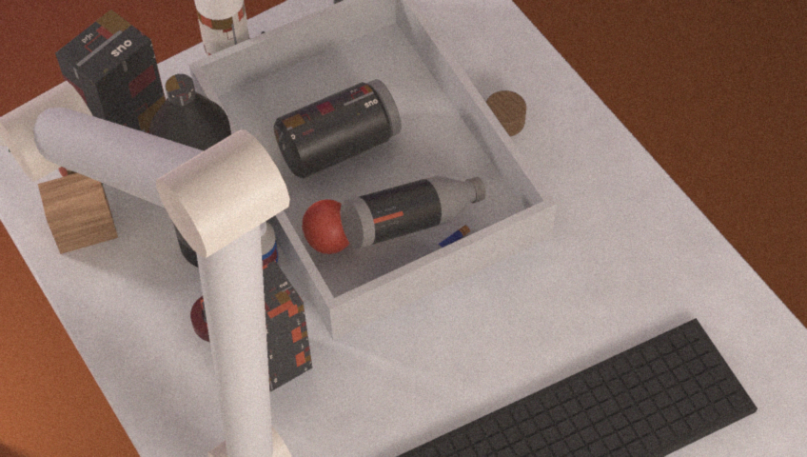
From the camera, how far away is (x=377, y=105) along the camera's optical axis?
1784 millimetres

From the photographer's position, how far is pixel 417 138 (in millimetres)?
1852

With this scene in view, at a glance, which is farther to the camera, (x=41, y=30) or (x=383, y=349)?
(x=41, y=30)

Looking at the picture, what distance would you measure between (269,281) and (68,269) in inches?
12.95

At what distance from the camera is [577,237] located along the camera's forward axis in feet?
5.825

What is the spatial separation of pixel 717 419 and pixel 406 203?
431 millimetres

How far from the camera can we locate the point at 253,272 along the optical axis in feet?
3.289

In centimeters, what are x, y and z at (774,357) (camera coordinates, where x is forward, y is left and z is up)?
(168.7, -43.2, -15.0)

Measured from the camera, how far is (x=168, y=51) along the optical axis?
2.794m

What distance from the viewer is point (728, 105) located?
271.5 cm

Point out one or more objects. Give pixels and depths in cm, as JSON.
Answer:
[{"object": "cylinder", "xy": [508, 110], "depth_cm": 183.9}, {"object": "battery", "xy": [454, 236], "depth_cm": 176.2}]

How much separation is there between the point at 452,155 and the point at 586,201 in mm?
179

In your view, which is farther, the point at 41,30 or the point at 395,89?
the point at 41,30

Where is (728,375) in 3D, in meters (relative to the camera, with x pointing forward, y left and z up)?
(1.660, -0.373, -0.169)

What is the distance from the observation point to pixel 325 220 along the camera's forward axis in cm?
171.2

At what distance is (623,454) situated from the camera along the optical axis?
1.607 metres

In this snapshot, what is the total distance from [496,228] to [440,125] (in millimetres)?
222
